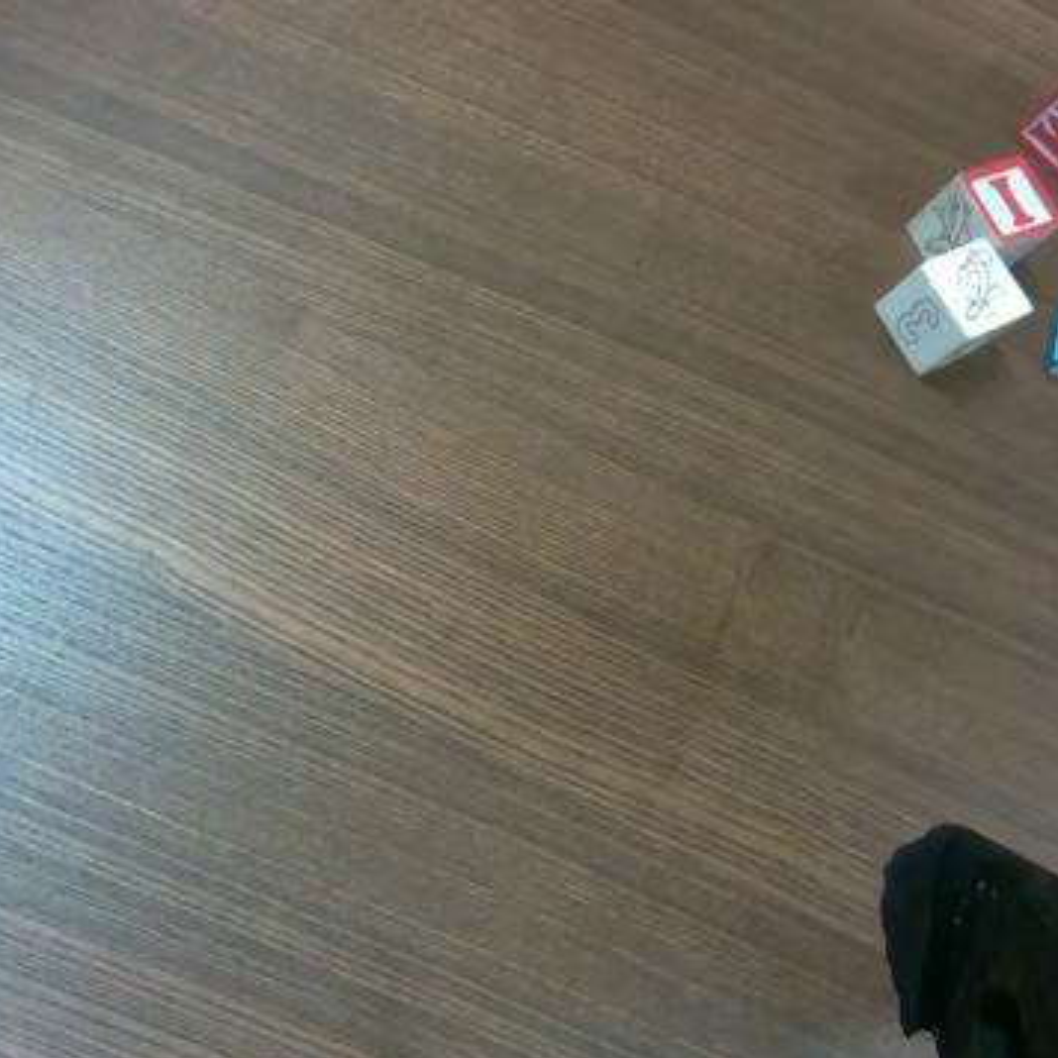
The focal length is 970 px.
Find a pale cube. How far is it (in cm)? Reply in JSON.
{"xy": [952, 307], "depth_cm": 31.2}
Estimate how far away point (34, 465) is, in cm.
27.7
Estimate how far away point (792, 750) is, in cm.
28.9
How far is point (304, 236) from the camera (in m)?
0.313
